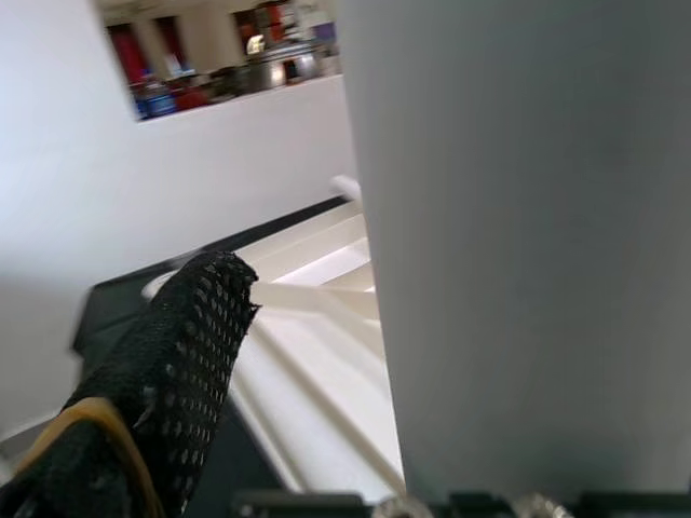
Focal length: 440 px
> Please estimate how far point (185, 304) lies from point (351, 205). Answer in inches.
Around 19.7 inches, point to point.
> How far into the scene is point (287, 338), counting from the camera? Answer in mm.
Close to 373 millimeters.
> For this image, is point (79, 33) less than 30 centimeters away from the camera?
no
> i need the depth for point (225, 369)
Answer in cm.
7.9 centimeters.
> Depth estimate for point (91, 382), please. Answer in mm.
Roughly 63 millimeters from the viewpoint.
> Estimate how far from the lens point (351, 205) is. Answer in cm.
Maybe 56.6 centimeters.
